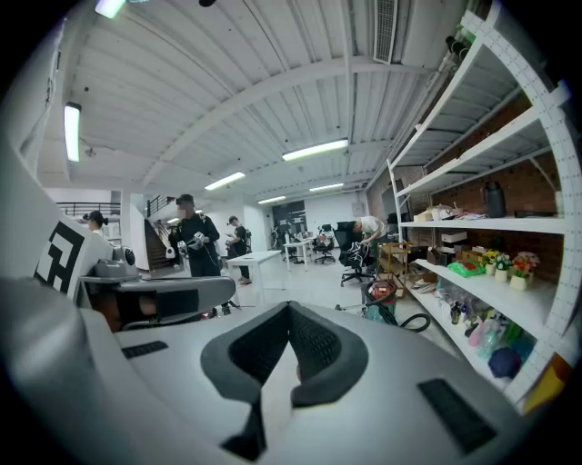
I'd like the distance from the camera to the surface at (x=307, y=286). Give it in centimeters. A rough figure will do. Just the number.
249
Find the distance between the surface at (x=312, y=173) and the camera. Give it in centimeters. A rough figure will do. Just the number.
423
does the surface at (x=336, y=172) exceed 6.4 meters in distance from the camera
no
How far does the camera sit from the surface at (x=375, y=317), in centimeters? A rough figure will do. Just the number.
106
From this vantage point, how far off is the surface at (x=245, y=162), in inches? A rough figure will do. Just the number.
116
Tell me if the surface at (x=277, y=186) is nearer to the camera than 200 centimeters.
no
